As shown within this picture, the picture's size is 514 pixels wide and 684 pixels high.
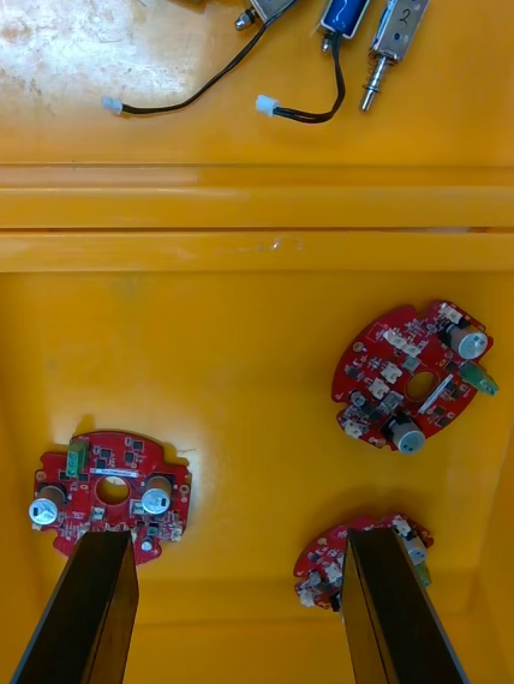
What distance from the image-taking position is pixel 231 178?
7.43 inches

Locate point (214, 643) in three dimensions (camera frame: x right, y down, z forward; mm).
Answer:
(-29, 206, 327)

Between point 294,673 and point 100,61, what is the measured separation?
369mm

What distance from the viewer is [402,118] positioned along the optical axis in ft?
0.721

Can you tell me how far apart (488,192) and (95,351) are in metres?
0.200

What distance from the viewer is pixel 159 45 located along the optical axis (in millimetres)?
201

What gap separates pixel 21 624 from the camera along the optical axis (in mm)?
294

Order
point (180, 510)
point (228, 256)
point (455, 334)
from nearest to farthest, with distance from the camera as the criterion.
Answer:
1. point (228, 256)
2. point (455, 334)
3. point (180, 510)

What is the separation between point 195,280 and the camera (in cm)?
24.1

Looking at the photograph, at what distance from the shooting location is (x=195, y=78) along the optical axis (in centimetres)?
20.7

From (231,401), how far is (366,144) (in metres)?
0.152

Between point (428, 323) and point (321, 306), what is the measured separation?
5.6 cm

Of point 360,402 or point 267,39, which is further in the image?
point 360,402

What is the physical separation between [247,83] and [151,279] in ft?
0.340

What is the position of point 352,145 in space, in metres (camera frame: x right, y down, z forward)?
(0.046, -0.094, 0.223)

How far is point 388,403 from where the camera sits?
0.877ft

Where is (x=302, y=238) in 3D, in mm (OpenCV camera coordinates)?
(17, -39, 175)

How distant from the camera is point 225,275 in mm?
241

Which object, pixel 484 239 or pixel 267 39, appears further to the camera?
pixel 267 39

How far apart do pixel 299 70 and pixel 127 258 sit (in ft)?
0.394

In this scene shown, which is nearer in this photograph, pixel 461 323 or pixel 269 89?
pixel 269 89

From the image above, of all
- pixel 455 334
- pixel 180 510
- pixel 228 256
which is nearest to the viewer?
pixel 228 256

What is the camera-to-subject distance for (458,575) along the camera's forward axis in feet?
1.113
